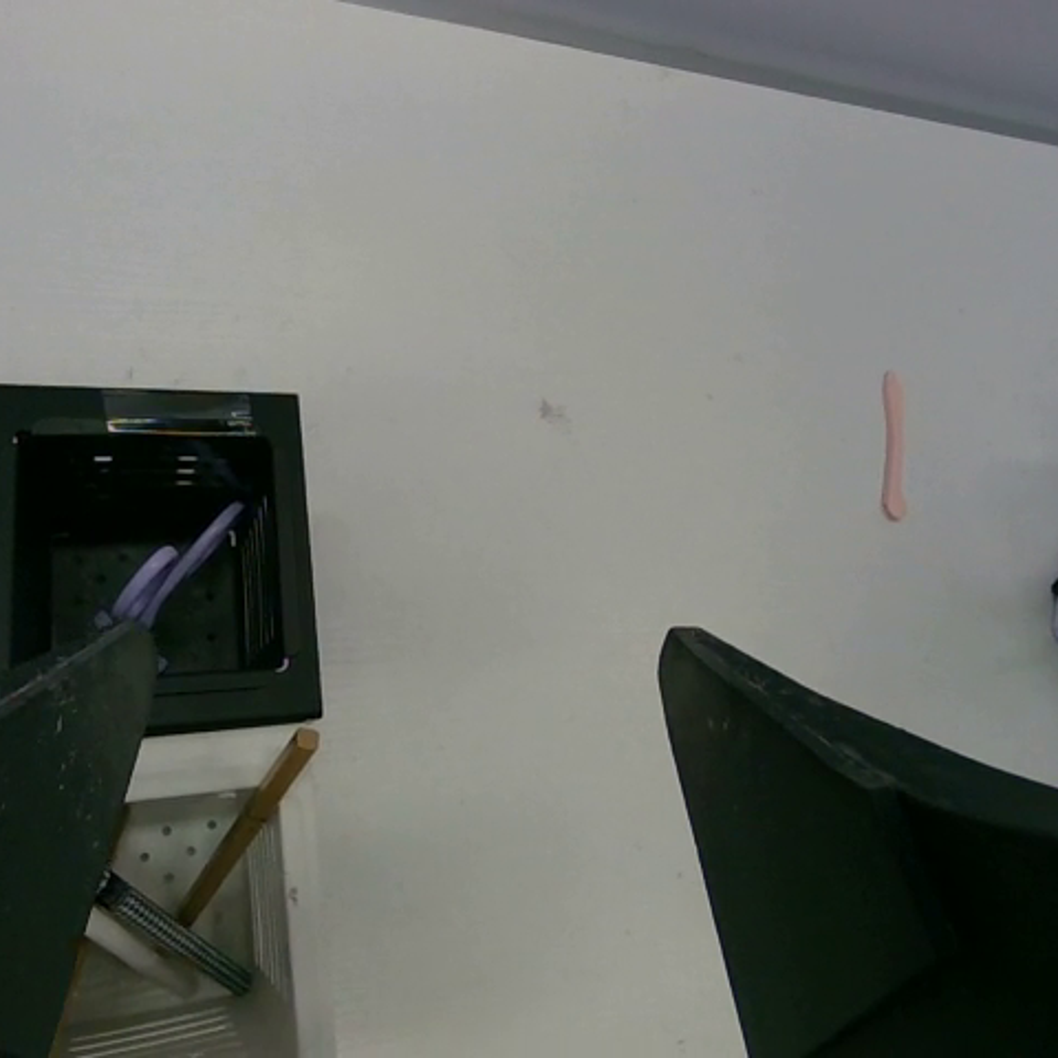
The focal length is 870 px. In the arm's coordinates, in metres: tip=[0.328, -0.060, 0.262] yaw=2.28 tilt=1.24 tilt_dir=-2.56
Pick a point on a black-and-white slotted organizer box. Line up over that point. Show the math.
Black-and-white slotted organizer box: pixel (305, 554)
Spot straight below the gripper: (286, 720)
Offset right in the picture ≈ 0.003 m
Offset up in the picture ≈ 0.051 m
Picture right, in the arm's axes = (cos(yaw), sin(yaw)) = (cos(2.28), sin(2.28)) = (-0.651, 0.759)
Picture up, in the arm's axes = (-sin(yaw), cos(yaw)) = (-0.759, -0.651)
Move = offset right · picture right + offset up · picture up = 0.003 · (-0.651, 0.759) + 0.051 · (-0.759, -0.651) = (-0.041, -0.031) m
Target = tip + move = (0.328, -0.060) + (-0.041, -0.031) = (0.287, -0.091) m
Length of the move = √((-0.041)² + (-0.031)²) = 0.051 m
Lined up already (within 0.02 m)? 0.051 ≥ 0.02, so no
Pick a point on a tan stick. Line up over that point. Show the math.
Tan stick: pixel (252, 827)
Spot straight below the gripper: (286, 720)
Offset right in the picture ≈ -0.006 m
Offset up in the picture ≈ -0.029 m
Picture right, in the arm's axes = (cos(yaw), sin(yaw)) = (cos(2.28), sin(2.28)) = (-0.651, 0.759)
Picture up, in the arm's axes = (-sin(yaw), cos(yaw)) = (-0.759, -0.651)
Move = offset right · picture right + offset up · picture up = -0.006 · (-0.651, 0.759) + (-0.029) · (-0.759, -0.651) = (0.026, 0.014) m
Target = tip + move = (0.328, -0.060) + (0.026, 0.014) = (0.354, -0.046) m
Length of the move = √(0.026² + 0.014²) = 0.030 m
Lined up already (within 0.02 m)? 0.030 ≥ 0.02, so no
